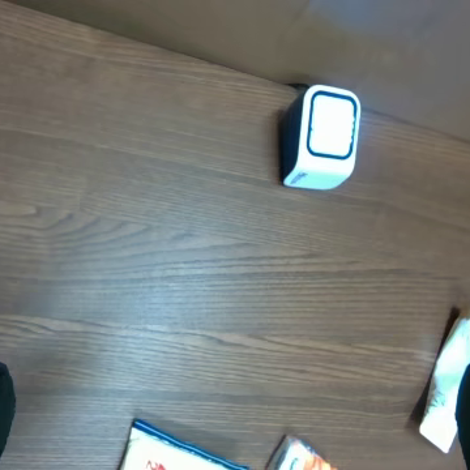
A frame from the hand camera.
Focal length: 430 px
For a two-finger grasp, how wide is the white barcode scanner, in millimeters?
about 103mm
